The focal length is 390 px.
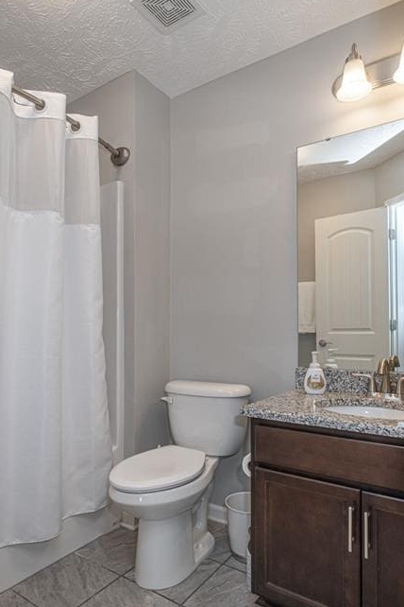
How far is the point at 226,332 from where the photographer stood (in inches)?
83.4

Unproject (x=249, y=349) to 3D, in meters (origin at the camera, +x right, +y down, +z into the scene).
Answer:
(0.25, 0.24, 2.04)

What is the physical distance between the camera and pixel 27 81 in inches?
86.5

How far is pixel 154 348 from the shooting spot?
220 cm

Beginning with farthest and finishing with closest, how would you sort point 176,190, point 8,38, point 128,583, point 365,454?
1. point 176,190
2. point 8,38
3. point 128,583
4. point 365,454

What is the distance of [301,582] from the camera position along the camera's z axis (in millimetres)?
1295

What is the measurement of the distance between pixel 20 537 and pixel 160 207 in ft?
5.82

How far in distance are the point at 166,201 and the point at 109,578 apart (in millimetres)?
1945

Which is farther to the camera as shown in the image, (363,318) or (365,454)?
(363,318)

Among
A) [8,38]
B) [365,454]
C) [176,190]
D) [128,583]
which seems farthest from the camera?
[176,190]

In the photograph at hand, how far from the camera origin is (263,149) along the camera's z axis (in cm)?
205

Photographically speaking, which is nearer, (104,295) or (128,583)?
(128,583)

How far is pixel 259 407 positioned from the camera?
56.1 inches

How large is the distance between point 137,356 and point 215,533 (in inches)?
39.6

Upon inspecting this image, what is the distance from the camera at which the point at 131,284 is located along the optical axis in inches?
82.9

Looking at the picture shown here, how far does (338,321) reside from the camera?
1791 millimetres

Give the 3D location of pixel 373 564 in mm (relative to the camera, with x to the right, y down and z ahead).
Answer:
(527, 803, 1168)

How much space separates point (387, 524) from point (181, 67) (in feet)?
7.40

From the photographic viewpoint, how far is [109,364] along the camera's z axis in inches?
82.3

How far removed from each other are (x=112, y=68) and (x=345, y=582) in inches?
99.2

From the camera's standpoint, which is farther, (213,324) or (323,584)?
(213,324)

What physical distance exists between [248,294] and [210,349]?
0.38 meters

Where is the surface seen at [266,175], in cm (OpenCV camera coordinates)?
(33, -65, 203)
